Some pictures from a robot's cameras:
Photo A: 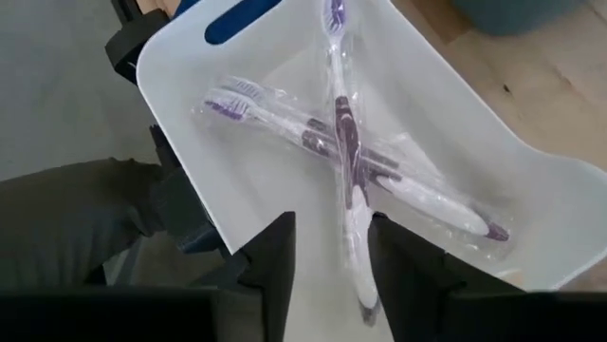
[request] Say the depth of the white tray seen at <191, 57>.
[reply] ~175 millimeters.
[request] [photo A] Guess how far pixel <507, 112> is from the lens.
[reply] ~199 millimeters.
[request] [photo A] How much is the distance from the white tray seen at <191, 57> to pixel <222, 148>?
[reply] ~57 millimeters.
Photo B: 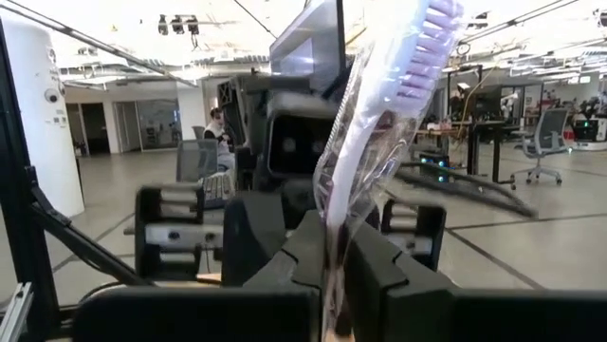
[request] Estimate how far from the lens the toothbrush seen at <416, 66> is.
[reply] ~76 millimeters.
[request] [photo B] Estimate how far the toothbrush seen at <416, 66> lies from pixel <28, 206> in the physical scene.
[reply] ~617 millimeters.
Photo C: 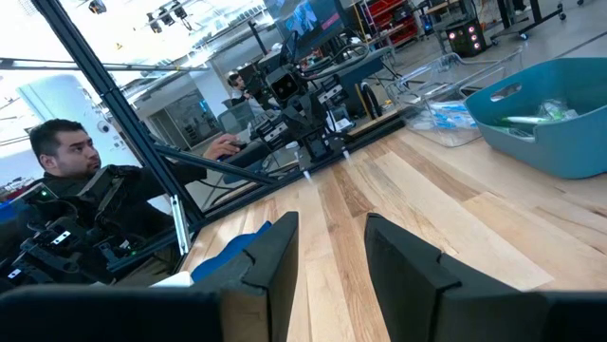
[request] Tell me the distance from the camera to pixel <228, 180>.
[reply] ~814 millimeters.
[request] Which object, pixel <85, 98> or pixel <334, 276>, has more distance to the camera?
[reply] Pixel <85, 98>.
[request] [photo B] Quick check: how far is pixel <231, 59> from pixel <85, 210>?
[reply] ~3059 millimeters.
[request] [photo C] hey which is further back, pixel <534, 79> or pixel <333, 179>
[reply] Pixel <333, 179>.
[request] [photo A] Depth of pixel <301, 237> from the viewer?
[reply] ~195 millimeters.
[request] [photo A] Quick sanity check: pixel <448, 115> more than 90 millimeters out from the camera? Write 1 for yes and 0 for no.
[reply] 1
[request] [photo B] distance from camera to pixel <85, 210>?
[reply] ~4040 millimeters.
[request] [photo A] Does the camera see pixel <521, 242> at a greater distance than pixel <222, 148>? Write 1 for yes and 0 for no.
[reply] 0
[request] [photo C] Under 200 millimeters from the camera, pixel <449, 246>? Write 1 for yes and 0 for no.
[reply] 0
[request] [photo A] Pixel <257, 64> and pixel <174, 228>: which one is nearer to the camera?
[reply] Pixel <174, 228>.
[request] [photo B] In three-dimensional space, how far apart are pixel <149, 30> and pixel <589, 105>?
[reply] ~7096 millimeters.
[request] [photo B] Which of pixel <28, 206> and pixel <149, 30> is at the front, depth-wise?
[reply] Pixel <28, 206>.
